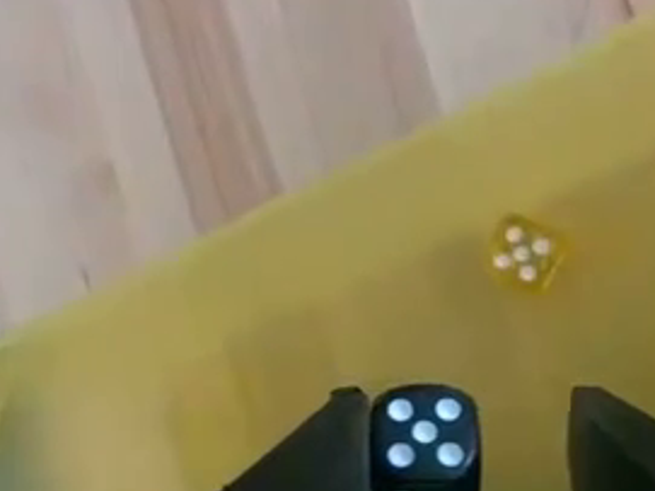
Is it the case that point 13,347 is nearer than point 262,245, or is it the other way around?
point 262,245

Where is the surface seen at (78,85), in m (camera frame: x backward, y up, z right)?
(-0.223, 0.042, -0.066)

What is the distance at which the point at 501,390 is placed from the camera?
0.174 m

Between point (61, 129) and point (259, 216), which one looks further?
point (61, 129)

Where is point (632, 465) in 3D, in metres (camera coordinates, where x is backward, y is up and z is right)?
(-0.078, -0.023, 0.032)

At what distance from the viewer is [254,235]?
20.1 centimetres

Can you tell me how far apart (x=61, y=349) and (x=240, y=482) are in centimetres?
15.8

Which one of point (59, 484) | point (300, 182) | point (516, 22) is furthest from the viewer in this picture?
point (59, 484)

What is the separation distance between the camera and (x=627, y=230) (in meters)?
0.164

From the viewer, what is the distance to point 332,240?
0.630ft

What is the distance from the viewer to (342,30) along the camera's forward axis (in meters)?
0.193

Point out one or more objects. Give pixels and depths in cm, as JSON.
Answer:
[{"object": "yellow bin", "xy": [129, 388], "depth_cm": 21.5}, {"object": "tiny black die", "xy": [429, 451], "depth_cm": 9.9}]

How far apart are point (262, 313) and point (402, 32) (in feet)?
0.247

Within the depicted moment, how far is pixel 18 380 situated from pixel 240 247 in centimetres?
7.7

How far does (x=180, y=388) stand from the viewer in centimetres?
20.8

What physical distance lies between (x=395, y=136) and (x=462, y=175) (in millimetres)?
19

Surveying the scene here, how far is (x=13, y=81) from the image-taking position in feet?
0.763

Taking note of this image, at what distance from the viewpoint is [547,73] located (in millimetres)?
172
